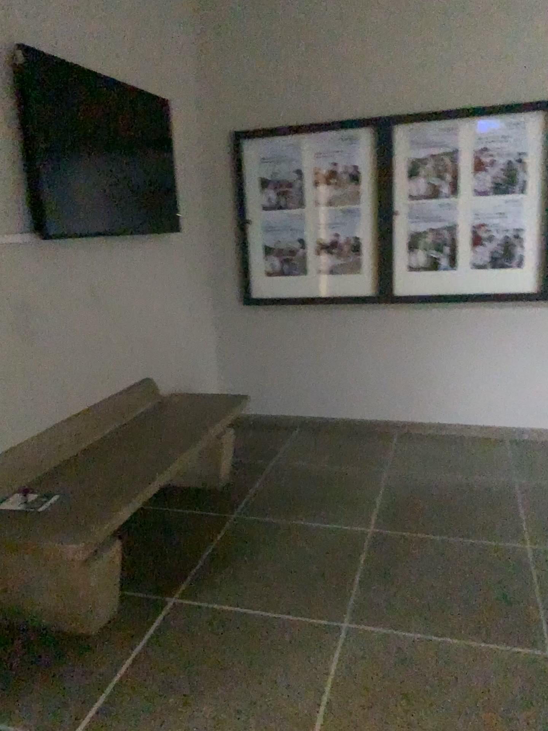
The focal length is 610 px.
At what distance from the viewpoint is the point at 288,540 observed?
2771mm

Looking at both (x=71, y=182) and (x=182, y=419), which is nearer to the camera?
(x=71, y=182)

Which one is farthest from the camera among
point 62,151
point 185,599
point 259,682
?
point 62,151

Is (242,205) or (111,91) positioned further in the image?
(242,205)

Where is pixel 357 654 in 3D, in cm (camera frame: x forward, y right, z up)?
(202, 28, -99)

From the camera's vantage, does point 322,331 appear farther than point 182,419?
Yes

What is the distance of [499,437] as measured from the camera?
388cm

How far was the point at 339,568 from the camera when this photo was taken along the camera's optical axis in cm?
253

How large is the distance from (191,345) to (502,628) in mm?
2500

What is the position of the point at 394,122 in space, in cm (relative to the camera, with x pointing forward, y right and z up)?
(369, 74, 143)

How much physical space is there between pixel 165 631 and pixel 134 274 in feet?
5.99

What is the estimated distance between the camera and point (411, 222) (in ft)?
12.4

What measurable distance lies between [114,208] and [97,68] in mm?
655

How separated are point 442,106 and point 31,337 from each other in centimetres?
268

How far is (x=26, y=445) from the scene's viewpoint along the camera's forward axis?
244 cm

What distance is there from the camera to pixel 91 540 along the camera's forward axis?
79.1 inches

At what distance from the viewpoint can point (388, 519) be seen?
291 centimetres

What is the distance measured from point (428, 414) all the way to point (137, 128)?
8.21 feet

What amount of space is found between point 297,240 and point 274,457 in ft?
4.71

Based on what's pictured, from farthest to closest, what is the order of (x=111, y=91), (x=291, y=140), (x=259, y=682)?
(x=291, y=140), (x=111, y=91), (x=259, y=682)

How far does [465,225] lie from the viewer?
3693 millimetres

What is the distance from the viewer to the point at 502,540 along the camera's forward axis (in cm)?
268

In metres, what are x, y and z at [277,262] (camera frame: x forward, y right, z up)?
(4.11, 0.03, 0.64)
